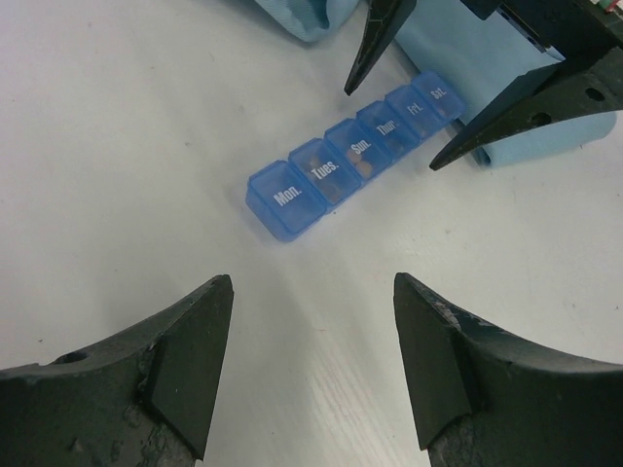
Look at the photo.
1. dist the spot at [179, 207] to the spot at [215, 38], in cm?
12.8
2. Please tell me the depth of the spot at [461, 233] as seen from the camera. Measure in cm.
25.0
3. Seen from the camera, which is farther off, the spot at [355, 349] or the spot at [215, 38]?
spot at [215, 38]
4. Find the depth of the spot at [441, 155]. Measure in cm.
23.3
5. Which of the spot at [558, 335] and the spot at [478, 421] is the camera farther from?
spot at [558, 335]
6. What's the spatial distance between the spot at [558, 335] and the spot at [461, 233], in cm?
8.9
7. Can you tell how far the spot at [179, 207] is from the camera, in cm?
20.3
